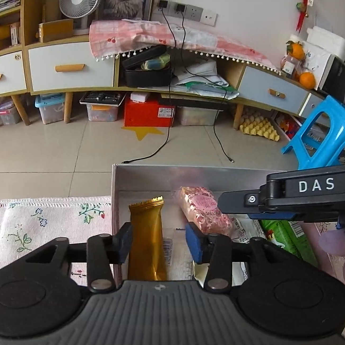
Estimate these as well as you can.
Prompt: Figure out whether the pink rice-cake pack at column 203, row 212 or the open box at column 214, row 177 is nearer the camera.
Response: pink rice-cake pack

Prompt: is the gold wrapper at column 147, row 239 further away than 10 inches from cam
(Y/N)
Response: N

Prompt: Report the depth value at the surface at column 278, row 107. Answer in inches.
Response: 36.6

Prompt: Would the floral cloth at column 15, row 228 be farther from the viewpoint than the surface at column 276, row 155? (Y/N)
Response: N

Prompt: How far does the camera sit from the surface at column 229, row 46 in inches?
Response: 27.9

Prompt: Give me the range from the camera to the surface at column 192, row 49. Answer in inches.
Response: 26.3

